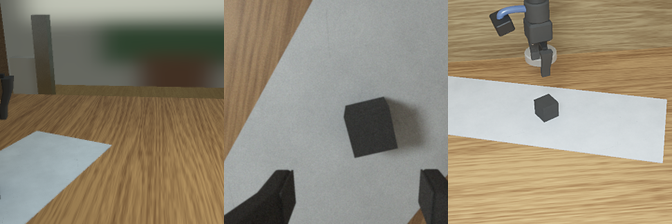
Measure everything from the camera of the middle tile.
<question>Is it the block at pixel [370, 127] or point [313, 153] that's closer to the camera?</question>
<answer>The block at pixel [370, 127], by the look of it.</answer>
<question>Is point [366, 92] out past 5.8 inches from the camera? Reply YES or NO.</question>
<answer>YES</answer>
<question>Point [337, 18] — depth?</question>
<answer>The camera is 0.237 metres from point [337, 18].</answer>
